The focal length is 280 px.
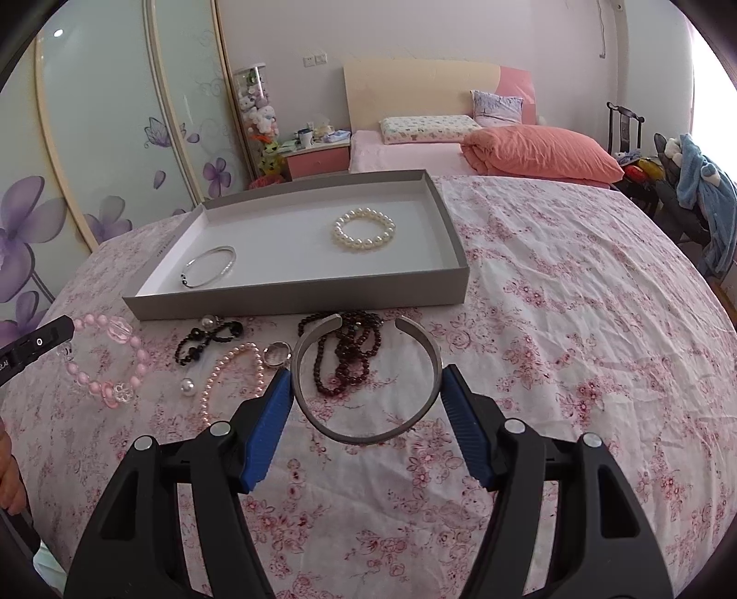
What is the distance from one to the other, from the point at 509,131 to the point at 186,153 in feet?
5.392

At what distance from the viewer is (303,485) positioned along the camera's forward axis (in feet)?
0.407

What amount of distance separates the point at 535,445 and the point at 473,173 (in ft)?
4.282

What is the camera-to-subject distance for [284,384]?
105 mm

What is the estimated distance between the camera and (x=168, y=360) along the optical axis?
193 mm

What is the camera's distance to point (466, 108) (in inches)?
65.68

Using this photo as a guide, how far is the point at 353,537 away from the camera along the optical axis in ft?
0.335

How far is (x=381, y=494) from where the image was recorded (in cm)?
11.8

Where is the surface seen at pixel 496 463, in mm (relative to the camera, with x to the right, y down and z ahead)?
(35, 45, 63)

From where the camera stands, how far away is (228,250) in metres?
0.298

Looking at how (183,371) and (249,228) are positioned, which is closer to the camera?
(183,371)

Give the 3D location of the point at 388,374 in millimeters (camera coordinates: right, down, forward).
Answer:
(13, 46, 170)

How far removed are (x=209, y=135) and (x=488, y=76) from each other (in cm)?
201.0

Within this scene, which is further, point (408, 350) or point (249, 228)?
point (249, 228)

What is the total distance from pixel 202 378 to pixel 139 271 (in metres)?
0.166

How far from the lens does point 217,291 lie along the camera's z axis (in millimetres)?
196

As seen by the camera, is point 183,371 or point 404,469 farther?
point 183,371

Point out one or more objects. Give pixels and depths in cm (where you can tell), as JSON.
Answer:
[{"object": "dark red bead necklace", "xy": [350, 355]}, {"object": "pink pearl strand", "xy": [231, 373]}, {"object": "ring", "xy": [277, 356]}, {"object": "grey metal cuff", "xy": [364, 383], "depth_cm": 16.7}, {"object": "pearl earring", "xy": [187, 386], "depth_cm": 16.5}, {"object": "orange duvet", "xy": [544, 152], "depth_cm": 85.0}]
